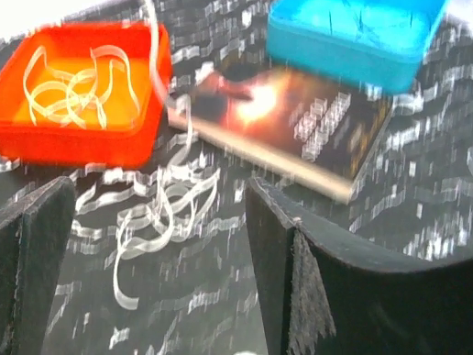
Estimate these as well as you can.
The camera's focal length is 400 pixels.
If the centre marker had to be moved to sit on the orange tray at pixel (115, 146), should the marker go right or left?
=> left
Is it true that the orange tray at pixel (115, 146) is anywhere but the left half of the image?
=> no
